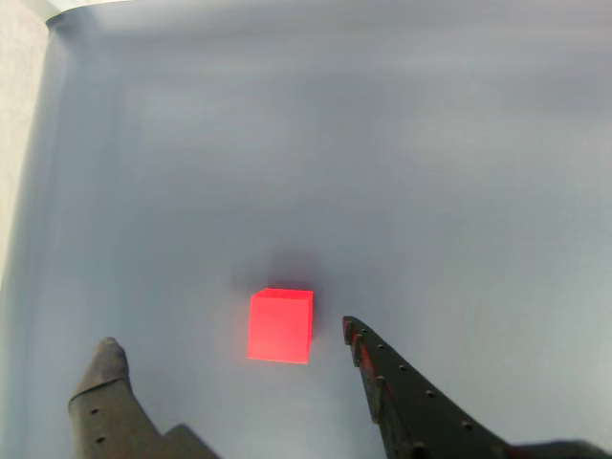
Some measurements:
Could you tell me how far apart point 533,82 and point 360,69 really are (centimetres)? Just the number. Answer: 12.4
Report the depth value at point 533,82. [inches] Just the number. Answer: 6.5
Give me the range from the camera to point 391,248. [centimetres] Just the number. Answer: 16.6
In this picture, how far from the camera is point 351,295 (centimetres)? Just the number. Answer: 16.6
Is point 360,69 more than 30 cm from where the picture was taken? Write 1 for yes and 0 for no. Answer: 0
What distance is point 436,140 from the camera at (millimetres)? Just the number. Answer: 169
